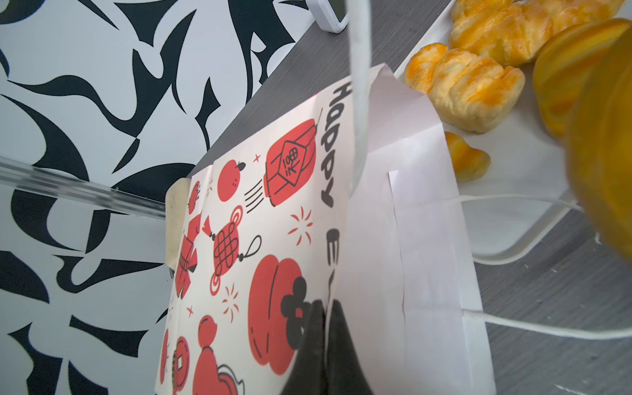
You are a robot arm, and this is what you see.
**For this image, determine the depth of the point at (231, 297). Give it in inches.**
5.9 in

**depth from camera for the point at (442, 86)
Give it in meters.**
0.221 m

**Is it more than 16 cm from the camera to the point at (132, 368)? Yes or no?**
yes

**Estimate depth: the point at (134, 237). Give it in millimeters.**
515 mm

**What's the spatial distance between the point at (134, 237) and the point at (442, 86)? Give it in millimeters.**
666 mm

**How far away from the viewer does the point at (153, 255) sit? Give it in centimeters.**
52.0 cm

